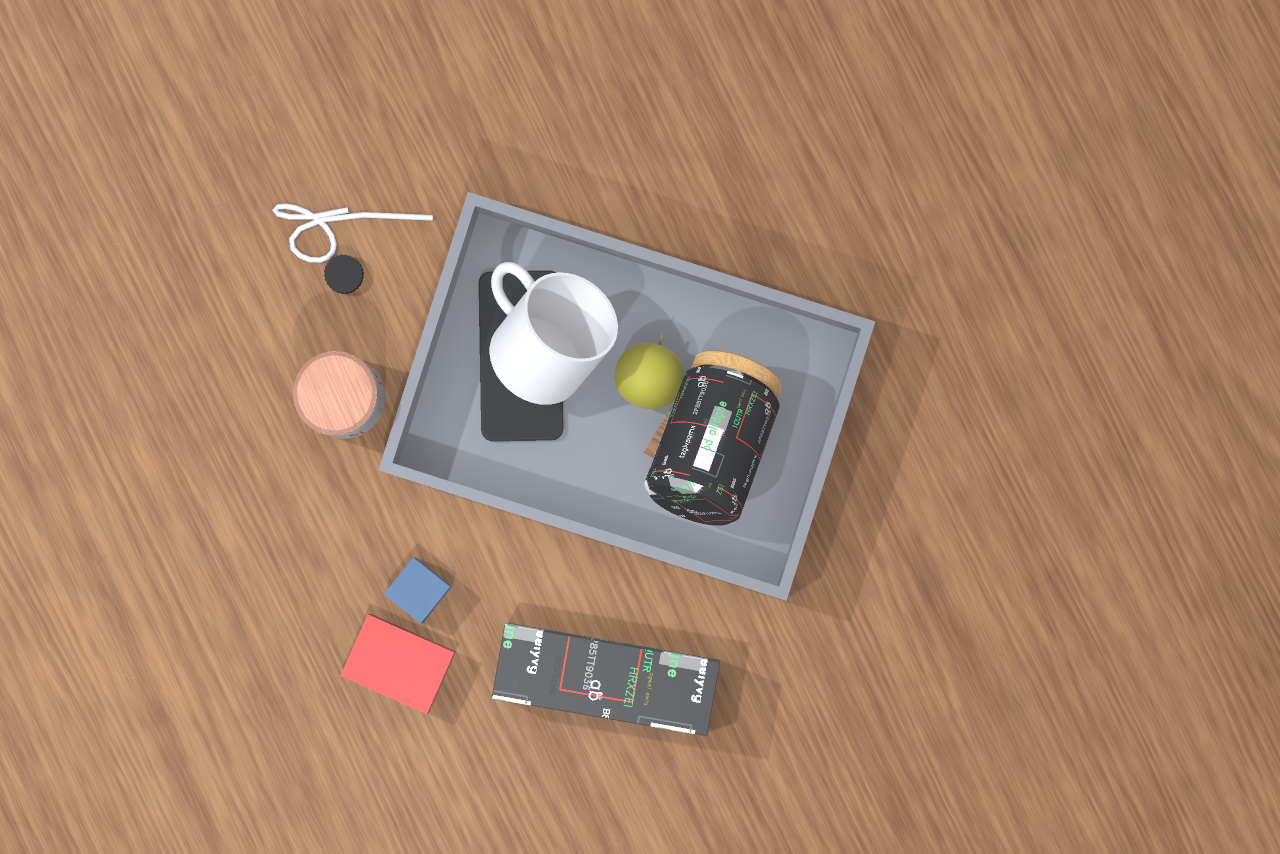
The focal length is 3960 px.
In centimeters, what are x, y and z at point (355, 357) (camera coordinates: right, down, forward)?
(-25.0, -6.1, 348.8)

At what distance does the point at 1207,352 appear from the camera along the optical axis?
11.775ft

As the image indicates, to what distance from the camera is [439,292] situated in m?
3.521

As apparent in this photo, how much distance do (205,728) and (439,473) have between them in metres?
0.313

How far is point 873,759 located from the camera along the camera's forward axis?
3580mm

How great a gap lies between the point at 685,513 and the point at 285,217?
0.456 meters

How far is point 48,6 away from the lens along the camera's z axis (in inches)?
142.02

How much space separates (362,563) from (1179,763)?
29.92 inches

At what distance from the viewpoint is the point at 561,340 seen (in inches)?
140.68

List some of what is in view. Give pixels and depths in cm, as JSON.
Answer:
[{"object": "jar", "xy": [714, 438], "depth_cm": 347.4}]

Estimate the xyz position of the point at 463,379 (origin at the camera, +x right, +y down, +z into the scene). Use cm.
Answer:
(-16.0, -4.3, 359.1)

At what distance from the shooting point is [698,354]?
11.587ft

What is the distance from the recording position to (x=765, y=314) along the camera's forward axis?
11.779ft

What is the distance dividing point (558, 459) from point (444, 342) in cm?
14.8

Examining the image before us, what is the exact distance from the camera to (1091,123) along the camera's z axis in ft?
11.799
